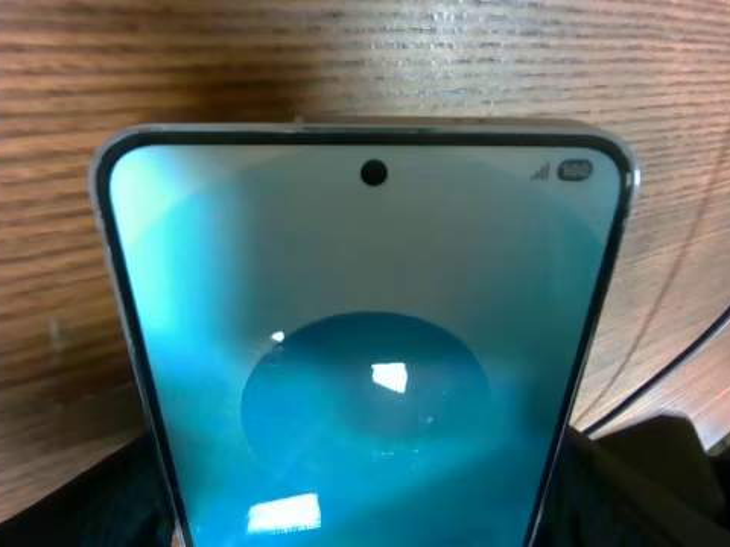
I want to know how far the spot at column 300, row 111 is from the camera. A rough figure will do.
~8 cm.

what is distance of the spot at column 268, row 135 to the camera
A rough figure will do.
~5 cm.

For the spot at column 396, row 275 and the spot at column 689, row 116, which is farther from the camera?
The spot at column 689, row 116.

